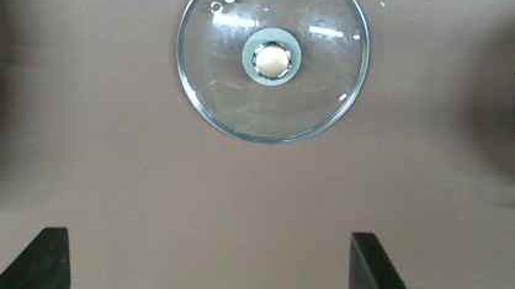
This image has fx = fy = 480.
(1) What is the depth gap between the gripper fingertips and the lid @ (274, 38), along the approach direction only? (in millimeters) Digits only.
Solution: 407
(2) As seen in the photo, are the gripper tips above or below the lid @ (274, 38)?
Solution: below
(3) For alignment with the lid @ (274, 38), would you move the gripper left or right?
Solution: right
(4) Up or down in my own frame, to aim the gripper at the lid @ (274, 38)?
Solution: up
